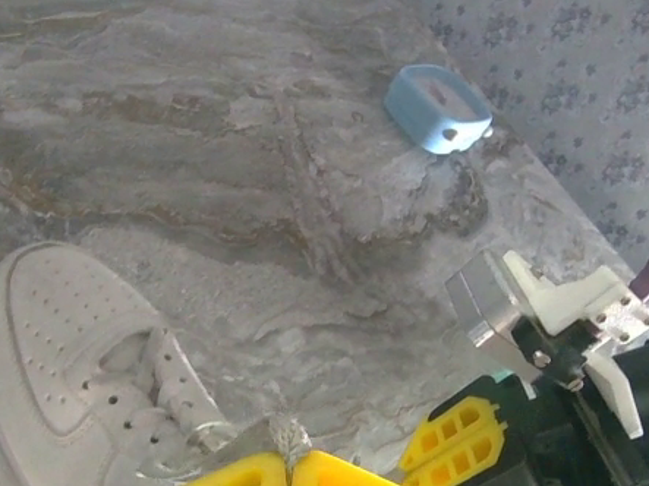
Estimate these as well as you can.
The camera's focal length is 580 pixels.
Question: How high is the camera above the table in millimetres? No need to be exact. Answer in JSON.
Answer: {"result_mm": 313}

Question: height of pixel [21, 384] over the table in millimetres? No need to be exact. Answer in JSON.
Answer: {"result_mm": 49}

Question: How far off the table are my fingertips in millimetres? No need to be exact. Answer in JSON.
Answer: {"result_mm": 227}

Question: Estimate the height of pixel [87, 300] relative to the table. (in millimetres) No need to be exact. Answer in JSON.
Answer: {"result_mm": 60}

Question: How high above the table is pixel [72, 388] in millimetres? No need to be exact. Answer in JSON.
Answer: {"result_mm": 62}

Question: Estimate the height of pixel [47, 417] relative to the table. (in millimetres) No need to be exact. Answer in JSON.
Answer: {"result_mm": 52}

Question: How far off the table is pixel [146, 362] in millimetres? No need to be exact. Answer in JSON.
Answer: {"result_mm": 75}

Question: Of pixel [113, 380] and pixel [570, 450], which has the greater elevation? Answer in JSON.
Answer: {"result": "pixel [570, 450]"}

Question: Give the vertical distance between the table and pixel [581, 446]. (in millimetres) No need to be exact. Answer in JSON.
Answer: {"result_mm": 156}

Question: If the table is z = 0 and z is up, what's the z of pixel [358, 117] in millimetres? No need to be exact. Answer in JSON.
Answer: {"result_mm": 0}

